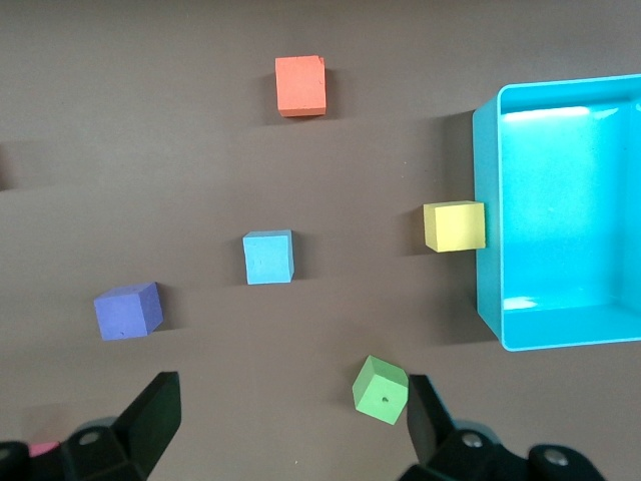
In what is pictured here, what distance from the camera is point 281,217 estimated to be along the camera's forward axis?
0.56 m

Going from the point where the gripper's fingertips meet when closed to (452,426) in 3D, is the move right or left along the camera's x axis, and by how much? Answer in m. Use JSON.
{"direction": "right", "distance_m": 0.050}

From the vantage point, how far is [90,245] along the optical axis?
1.841 feet

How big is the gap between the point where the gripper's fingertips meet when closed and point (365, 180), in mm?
420

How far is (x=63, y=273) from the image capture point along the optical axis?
568 millimetres

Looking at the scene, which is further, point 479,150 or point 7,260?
point 7,260

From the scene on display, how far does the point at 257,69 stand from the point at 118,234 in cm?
30.8

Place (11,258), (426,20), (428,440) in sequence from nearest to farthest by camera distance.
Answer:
(428,440)
(426,20)
(11,258)

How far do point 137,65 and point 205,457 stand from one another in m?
0.60

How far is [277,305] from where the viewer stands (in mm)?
580

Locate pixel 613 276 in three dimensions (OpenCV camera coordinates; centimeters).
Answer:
(43.7, 5.1, 57.7)

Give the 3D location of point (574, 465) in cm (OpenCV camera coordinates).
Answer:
(6.0, 5.4, 9.2)

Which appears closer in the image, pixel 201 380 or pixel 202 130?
pixel 202 130

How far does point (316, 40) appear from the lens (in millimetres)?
519

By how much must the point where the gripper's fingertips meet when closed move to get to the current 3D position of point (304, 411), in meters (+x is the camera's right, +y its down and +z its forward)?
(-0.018, 0.207, 0.446)

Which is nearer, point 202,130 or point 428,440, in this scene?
point 428,440

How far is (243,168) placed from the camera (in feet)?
1.79

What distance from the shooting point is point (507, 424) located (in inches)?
24.29

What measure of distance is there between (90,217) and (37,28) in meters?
0.26

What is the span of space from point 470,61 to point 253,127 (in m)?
0.31

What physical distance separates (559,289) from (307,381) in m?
0.41

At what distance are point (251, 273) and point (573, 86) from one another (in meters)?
0.45

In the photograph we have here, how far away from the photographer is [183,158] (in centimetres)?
54.3

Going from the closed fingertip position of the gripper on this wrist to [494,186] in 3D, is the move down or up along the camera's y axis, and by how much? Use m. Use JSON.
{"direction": "up", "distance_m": 0.128}

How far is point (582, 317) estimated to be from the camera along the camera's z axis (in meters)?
0.55

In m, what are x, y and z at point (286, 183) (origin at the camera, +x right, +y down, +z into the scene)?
(-0.051, -0.083, 0.551)

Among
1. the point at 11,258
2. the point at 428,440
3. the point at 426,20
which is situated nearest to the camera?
the point at 428,440
